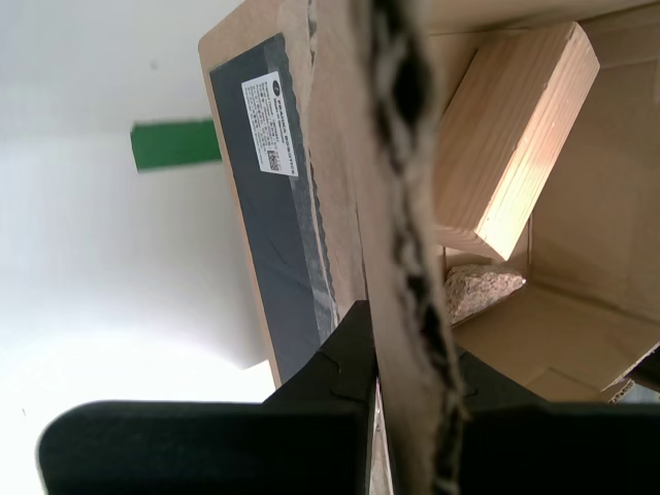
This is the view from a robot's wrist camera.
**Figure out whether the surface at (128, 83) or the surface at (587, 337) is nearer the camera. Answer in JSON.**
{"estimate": "surface at (128, 83)"}

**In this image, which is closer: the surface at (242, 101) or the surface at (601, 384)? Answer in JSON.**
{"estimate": "surface at (242, 101)"}

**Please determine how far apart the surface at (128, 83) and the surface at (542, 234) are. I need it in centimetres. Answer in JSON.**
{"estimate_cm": 29.1}

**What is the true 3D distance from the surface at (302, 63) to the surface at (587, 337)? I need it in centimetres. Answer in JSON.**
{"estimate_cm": 25.5}

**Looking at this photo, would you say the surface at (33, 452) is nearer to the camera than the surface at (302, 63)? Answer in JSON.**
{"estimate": false}

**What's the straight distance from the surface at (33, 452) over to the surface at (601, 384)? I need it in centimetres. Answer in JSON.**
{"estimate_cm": 27.9}

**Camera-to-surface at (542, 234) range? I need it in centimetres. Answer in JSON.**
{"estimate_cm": 31.1}

